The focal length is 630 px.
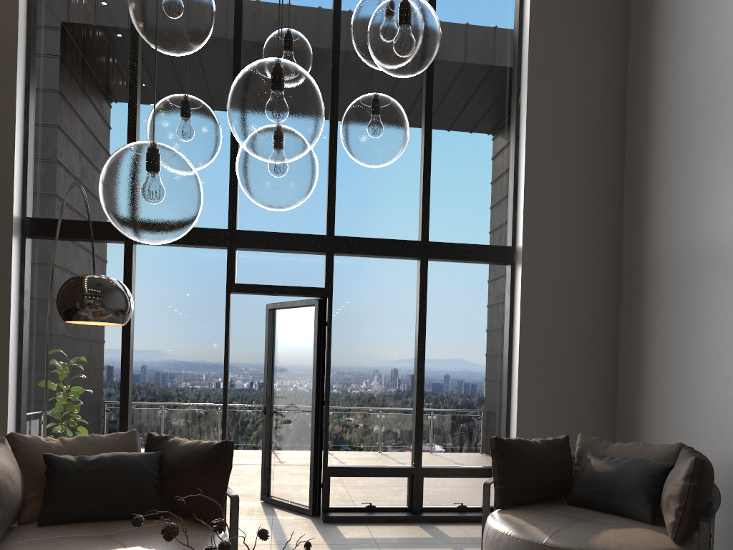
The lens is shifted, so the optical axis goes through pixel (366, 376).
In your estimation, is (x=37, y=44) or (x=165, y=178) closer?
(x=165, y=178)

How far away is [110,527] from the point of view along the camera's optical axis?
3.49 m

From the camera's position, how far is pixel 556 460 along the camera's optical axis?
4542 millimetres

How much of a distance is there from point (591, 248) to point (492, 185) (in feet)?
3.57

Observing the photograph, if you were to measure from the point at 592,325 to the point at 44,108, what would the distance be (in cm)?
514

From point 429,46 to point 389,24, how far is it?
11 cm

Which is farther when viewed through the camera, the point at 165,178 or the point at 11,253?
the point at 11,253

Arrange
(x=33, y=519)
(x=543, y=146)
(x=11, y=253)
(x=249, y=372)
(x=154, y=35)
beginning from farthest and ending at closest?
1. (x=249, y=372)
2. (x=543, y=146)
3. (x=11, y=253)
4. (x=33, y=519)
5. (x=154, y=35)

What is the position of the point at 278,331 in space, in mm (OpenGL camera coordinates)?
(-859, 449, -6135)

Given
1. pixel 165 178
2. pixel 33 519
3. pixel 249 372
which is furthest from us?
pixel 249 372

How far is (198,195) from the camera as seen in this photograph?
149 centimetres

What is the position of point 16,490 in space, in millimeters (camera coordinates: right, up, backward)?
(-1793, -584, -3213)

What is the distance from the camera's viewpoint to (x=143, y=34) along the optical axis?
5.73 ft

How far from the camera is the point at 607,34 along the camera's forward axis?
5.72 meters

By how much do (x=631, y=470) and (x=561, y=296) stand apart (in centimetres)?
206

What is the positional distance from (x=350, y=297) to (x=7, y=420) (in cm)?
302

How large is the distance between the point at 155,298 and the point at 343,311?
1.64 m

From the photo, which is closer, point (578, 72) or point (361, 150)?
point (361, 150)

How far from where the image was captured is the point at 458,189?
5818 millimetres

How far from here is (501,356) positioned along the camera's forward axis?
5.89 meters

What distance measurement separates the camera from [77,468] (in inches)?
141

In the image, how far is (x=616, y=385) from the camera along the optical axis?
18.9ft

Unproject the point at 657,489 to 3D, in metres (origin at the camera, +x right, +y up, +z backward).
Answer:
(1.85, -0.71, -3.98)
